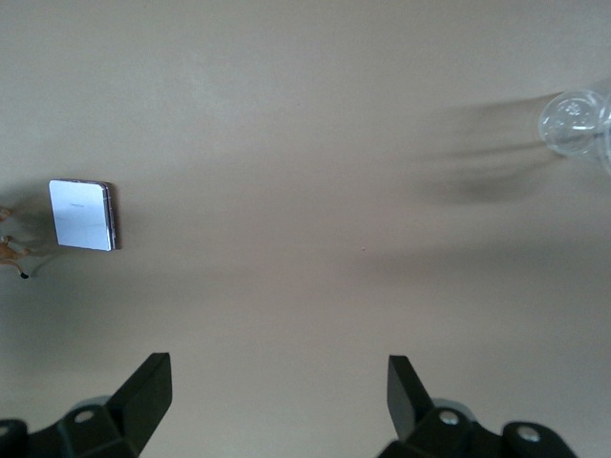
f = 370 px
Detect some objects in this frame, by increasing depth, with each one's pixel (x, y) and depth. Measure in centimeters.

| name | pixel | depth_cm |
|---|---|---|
| clear glass | [577, 123] | 36.9 |
| brown animal figurine | [9, 256] | 49.4 |

